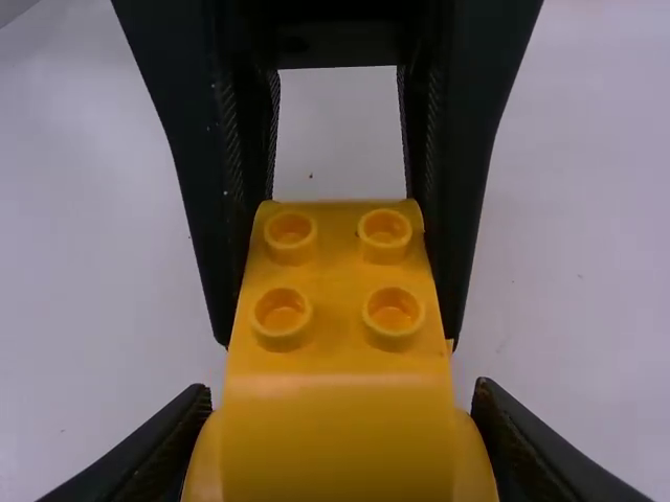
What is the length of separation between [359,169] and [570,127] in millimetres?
107

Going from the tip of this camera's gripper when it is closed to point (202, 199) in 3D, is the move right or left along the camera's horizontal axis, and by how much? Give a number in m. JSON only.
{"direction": "left", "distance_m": 0.023}

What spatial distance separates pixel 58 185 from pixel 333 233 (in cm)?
15.4

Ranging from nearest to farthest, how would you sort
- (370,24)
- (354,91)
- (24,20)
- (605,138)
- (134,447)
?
1. (134,447)
2. (370,24)
3. (605,138)
4. (354,91)
5. (24,20)

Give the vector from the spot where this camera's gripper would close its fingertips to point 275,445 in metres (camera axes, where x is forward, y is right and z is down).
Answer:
(-0.035, -0.009, -0.007)

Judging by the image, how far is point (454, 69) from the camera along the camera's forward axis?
0.205ft

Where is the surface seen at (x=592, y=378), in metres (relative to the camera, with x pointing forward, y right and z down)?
(0.115, 0.073, 0.035)

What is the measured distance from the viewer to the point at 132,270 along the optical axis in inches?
5.68

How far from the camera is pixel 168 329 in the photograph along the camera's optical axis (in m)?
0.128

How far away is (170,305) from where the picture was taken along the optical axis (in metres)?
0.134

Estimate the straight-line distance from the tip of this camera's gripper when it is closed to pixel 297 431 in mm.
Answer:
37

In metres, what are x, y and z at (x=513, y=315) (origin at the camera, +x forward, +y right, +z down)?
(0.129, 0.056, 0.019)

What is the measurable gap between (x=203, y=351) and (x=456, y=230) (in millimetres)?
86

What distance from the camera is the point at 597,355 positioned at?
0.120 metres

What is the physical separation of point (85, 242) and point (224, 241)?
0.110 meters

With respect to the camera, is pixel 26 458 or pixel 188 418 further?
pixel 26 458

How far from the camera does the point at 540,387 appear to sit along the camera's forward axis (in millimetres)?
114

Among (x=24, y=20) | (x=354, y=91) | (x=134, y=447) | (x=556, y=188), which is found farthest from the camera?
(x=24, y=20)

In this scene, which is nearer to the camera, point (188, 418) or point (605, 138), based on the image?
point (188, 418)

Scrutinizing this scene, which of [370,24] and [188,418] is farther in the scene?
[370,24]

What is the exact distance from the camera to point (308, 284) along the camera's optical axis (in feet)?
0.237

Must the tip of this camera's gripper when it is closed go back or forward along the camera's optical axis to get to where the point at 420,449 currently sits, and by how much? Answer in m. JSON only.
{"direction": "back", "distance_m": 0.035}

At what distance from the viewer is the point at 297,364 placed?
0.205 ft

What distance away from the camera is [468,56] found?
0.062 meters

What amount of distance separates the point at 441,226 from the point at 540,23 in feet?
0.913

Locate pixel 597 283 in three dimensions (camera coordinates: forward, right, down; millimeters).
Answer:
(136, 87, 9)

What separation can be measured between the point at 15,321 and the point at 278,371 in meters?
0.118
